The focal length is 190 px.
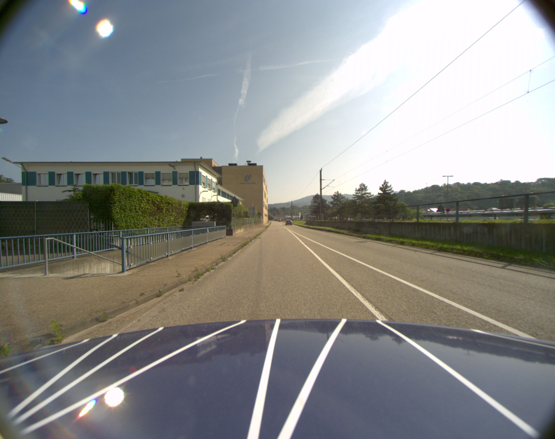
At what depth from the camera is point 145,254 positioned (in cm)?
636

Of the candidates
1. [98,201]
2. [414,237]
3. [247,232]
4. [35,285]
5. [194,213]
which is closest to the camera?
[35,285]

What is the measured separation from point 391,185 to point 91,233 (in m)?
51.9

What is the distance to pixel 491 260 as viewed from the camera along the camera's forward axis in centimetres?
650

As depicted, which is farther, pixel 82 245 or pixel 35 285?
pixel 82 245

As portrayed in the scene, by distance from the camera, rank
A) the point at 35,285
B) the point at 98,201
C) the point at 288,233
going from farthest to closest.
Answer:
the point at 288,233 > the point at 98,201 > the point at 35,285

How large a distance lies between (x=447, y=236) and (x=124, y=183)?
30.0 meters

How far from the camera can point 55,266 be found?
22.7 ft

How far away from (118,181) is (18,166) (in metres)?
9.86

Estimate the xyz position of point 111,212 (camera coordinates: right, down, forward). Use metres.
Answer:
(-8.30, -0.45, 9.68)

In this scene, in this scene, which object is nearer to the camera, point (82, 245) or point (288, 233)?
point (82, 245)

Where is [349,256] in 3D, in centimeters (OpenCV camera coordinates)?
(302, 149, 835)

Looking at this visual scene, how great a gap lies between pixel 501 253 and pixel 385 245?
4.68 m

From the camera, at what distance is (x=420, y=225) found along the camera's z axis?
35.6 ft

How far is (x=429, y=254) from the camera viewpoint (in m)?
8.32

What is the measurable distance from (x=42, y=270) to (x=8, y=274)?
0.71 m

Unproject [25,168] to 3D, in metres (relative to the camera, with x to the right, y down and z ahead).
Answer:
(-29.43, -6.18, 22.62)

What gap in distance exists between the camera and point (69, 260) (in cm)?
735

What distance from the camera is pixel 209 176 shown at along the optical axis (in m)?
26.6

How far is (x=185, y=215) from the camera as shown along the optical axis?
17.5 metres

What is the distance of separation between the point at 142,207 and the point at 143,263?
6.99 m

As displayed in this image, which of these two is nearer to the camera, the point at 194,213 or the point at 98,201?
the point at 98,201

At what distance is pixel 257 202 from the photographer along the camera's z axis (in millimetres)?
61131
